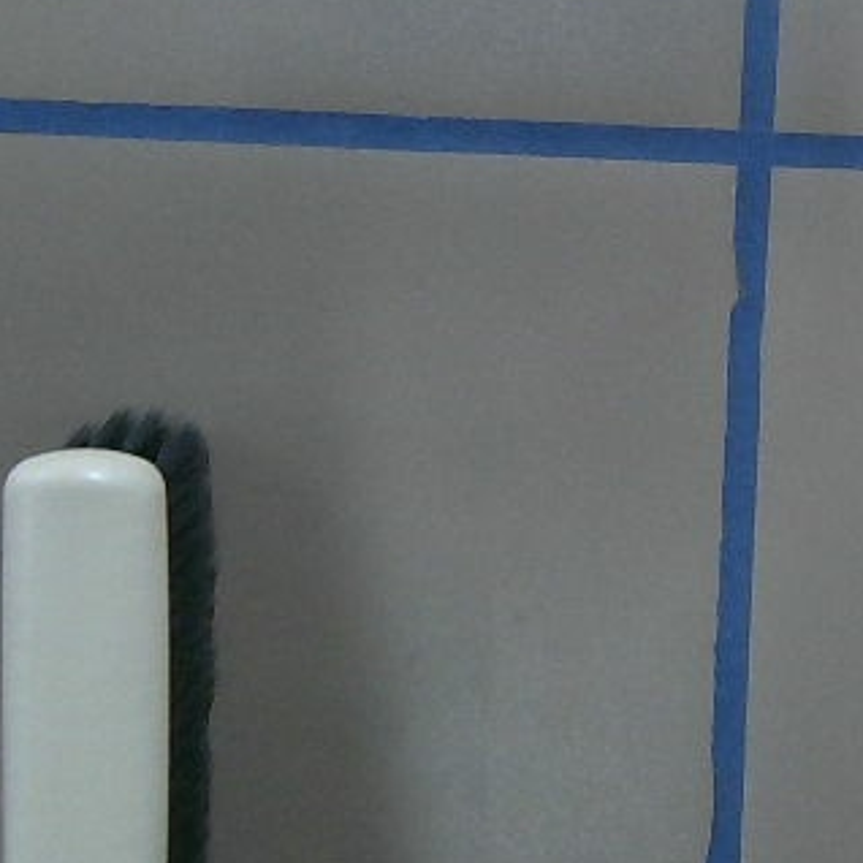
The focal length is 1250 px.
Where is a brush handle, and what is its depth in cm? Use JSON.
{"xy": [82, 511], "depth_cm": 30.4}
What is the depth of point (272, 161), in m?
0.358
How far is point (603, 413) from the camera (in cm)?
36.3
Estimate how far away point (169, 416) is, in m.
0.359
